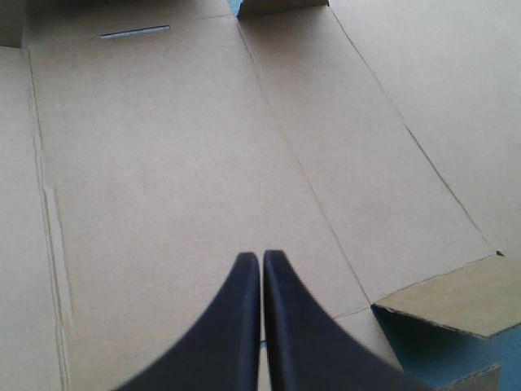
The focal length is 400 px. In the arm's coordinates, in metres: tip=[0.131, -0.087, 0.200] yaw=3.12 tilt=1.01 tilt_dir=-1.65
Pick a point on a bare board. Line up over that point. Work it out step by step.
Bare board: pixel (204, 163)
Spot straight below the gripper: (245, 374)
Error right in the picture ≈ -0.030 m
Error up in the picture ≈ 0.143 m
Picture right, in the arm's axes = (cos(yaw), sin(yaw)) = (cos(3.12), sin(3.12)) = (-1.000, 0.022)
Picture up, in the arm's axes = (-sin(yaw), cos(yaw)) = (-0.022, -1.000)
Move = error right × picture right + error up × picture up = -0.030 × (-1.000, 0.022) + 0.143 × (-0.022, -1.000) = (0.027, -0.144) m
New position = tip + move = (0.131, -0.087) + (0.027, -0.144) = (0.158, -0.231) m
Distance to move = √(0.027² + (-0.144)²) = 0.147 m
Lined up before moving (within 0.02 m)? 0.147 ≥ 0.02, so no
